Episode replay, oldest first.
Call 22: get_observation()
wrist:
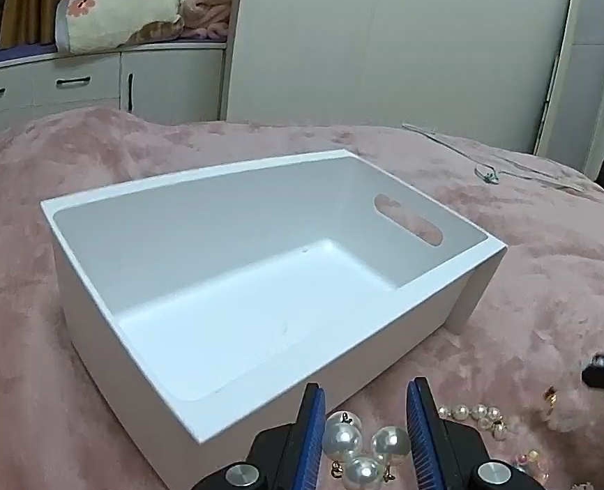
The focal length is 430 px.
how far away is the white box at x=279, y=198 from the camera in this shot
approx. 14.4 inches
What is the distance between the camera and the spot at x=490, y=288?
approx. 16.6 inches
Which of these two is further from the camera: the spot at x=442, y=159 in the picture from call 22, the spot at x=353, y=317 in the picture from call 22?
the spot at x=442, y=159 in the picture from call 22
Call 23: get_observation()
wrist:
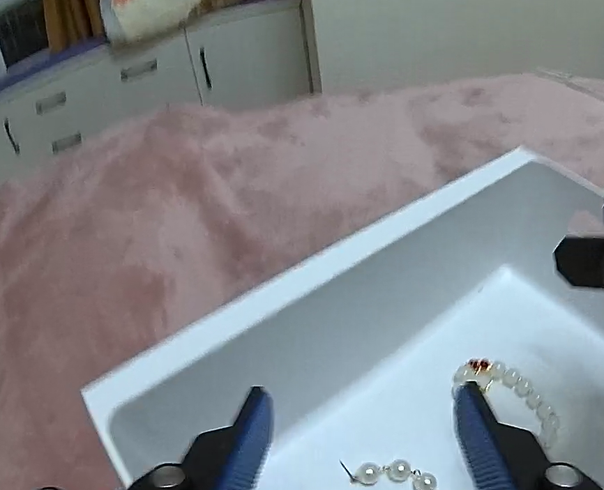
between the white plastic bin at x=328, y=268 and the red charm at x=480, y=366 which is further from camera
the red charm
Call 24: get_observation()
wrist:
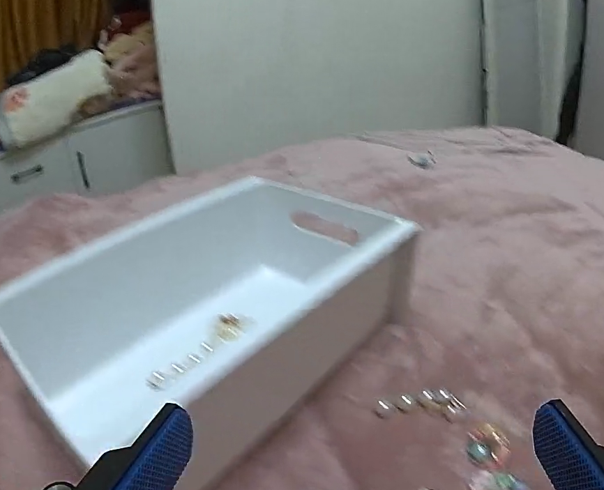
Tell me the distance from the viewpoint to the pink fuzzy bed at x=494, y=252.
approx. 17.7 inches
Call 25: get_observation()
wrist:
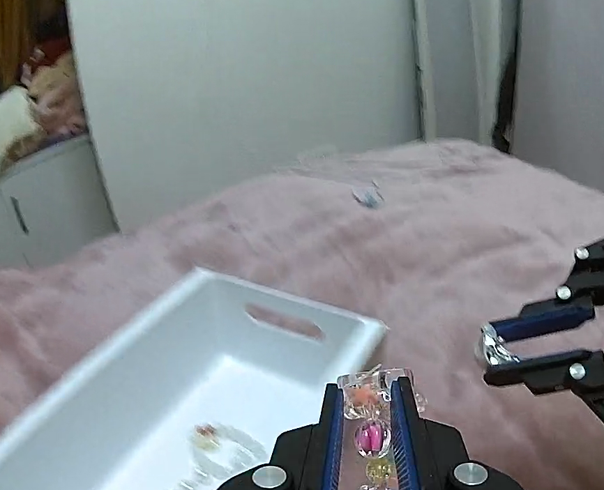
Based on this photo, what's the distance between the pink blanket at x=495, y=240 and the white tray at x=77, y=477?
approx. 22.2 inches
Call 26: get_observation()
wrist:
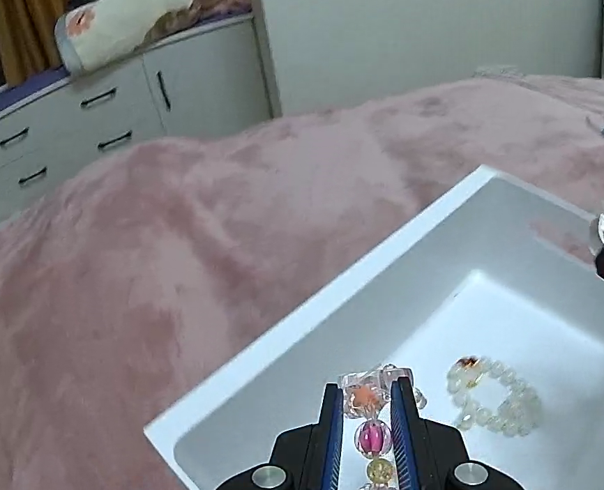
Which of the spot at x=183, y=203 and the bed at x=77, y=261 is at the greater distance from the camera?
the spot at x=183, y=203
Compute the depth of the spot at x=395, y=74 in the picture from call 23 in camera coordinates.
approx. 42.0 inches
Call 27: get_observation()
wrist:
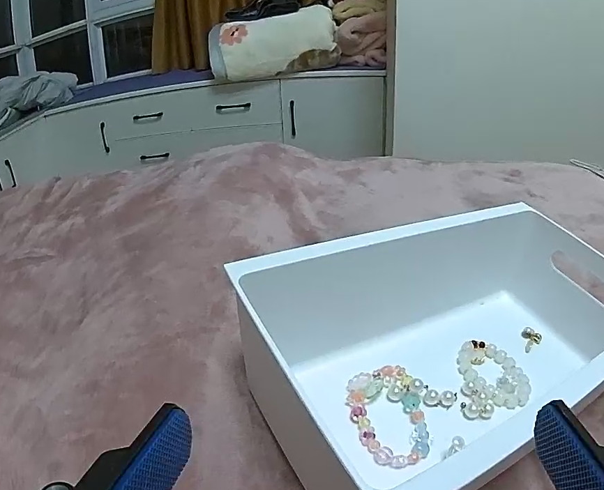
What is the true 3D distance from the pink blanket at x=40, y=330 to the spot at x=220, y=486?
approx. 11.9 inches
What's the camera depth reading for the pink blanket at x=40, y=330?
approx. 15.8 inches
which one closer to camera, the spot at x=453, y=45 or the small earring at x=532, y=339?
the small earring at x=532, y=339
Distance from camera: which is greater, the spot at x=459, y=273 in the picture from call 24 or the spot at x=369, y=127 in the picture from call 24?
the spot at x=369, y=127 in the picture from call 24
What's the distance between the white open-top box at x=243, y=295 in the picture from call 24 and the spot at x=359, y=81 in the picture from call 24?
approx. 45.2 inches
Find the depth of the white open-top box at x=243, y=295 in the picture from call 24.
approx. 16.6 inches
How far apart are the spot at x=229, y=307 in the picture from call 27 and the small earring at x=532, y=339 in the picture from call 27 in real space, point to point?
approx. 10.8 inches
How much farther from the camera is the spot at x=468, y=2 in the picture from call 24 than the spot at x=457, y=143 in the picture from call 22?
23.8 inches
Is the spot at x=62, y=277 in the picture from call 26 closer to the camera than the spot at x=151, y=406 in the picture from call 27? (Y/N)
N
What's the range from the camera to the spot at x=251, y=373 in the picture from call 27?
approx. 10.6 inches
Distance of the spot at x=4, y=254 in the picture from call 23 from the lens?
approx. 14.8 inches
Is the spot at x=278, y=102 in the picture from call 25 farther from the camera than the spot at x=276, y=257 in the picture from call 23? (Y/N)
Y
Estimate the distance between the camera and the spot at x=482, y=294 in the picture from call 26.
approx. 13.2 inches
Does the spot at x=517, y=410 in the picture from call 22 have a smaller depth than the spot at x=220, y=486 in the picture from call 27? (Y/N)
N
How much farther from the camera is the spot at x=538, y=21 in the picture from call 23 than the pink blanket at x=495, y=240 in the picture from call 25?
17.6 inches
